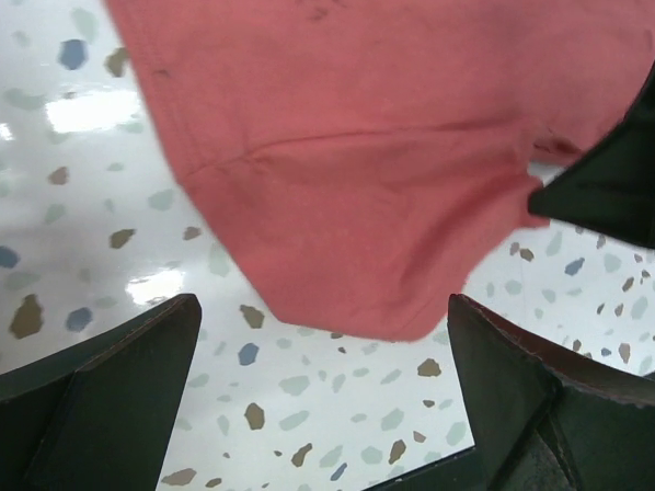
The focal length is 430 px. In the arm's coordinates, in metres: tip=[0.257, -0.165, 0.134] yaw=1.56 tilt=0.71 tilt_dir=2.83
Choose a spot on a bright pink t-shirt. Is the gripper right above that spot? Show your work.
Bright pink t-shirt: pixel (354, 115)
Going straight down, the gripper lands at: (280, 238)
Error right in the image ~ 0.046 m
Error up in the image ~ 0.076 m
Image right, in the arm's axes = (cos(yaw), sin(yaw)) = (cos(1.56), sin(1.56)) = (0.011, 1.000)
Image up, in the arm's axes = (-sin(yaw), cos(yaw)) = (-1.000, 0.011)
Move = error right * image right + error up * image up = 0.046 * (0.011, 1.000) + 0.076 * (-1.000, 0.011) = (-0.075, 0.047) m
Goal = tip + move = (0.257, -0.165) + (-0.075, 0.047) = (0.182, -0.118) m
Length of the move = sqrt((-0.075)**2 + 0.047**2) = 0.089 m
Lined up (within 0.02 m)? 0.089 >= 0.02, so no
